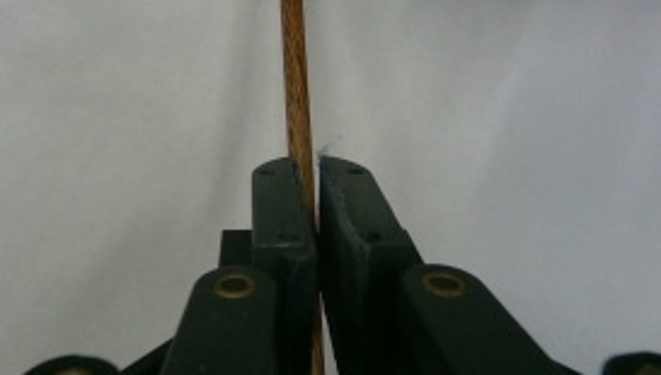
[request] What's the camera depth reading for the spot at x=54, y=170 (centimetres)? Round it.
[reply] 13
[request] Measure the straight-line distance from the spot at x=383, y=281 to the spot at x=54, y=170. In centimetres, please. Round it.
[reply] 10
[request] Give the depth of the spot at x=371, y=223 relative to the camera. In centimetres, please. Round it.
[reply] 8
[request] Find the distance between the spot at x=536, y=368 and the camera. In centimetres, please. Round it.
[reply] 6
